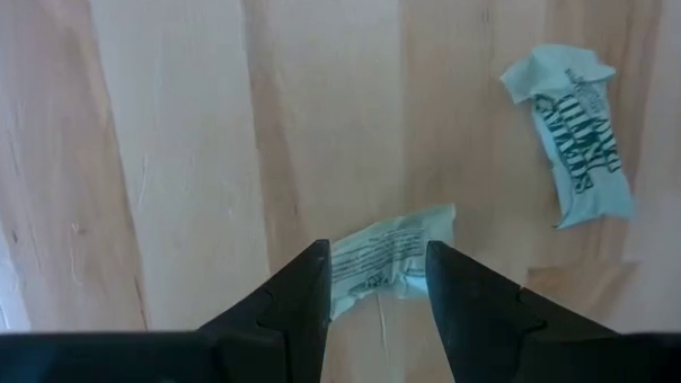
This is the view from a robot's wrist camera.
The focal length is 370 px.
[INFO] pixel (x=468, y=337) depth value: 7.7 cm
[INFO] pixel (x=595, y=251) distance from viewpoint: 12.7 cm
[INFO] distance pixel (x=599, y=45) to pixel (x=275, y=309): 12.1 cm
